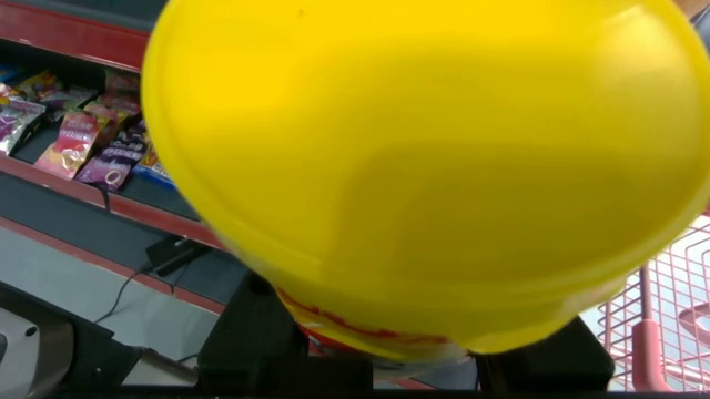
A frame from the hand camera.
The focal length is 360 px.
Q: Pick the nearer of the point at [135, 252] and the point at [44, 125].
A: the point at [44, 125]
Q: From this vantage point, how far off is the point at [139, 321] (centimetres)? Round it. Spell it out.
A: one hundred eleven centimetres
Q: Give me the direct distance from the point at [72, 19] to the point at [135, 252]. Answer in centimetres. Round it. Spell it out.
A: ninety-five centimetres
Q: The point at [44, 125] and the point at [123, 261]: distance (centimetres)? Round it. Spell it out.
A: forty-six centimetres
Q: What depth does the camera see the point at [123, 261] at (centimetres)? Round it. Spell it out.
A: one hundred fourteen centimetres
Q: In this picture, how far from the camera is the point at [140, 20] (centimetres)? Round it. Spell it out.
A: thirty-six centimetres
